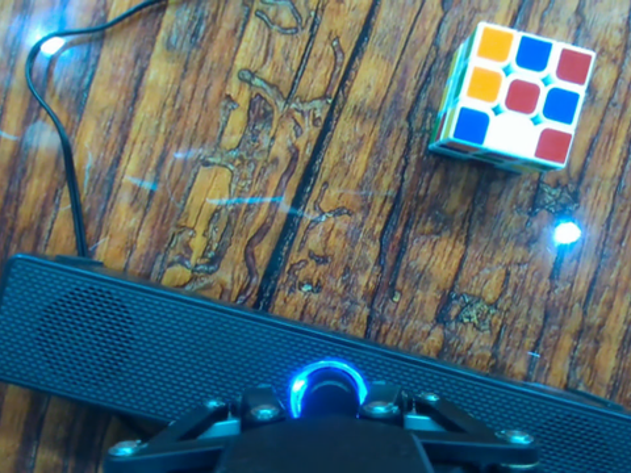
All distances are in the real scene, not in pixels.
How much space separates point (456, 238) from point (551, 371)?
0.092m

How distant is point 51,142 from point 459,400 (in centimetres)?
25.5

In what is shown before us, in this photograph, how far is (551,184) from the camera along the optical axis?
12.87 inches

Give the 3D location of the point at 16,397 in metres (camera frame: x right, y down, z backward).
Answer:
(-0.167, 0.090, -0.340)

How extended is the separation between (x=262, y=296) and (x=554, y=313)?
16.4 centimetres

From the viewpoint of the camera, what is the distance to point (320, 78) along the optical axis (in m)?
0.327

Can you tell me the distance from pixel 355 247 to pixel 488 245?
74 millimetres

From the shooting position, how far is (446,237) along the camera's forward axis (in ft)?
1.084

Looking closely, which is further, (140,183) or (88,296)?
(140,183)

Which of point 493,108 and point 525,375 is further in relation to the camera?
point 525,375

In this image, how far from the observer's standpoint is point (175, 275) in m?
0.335

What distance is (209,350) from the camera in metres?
0.277

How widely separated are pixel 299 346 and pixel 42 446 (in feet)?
0.567

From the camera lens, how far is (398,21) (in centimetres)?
32.4

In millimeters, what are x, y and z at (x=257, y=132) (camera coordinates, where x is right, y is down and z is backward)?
(-32, -58, -329)

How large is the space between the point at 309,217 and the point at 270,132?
0.171ft

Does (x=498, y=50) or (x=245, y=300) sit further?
(x=245, y=300)

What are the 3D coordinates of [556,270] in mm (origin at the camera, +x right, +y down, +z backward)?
(135, 19, -329)

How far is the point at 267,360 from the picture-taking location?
0.910ft

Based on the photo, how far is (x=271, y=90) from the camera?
12.89 inches

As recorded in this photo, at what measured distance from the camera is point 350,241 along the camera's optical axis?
13.07 inches
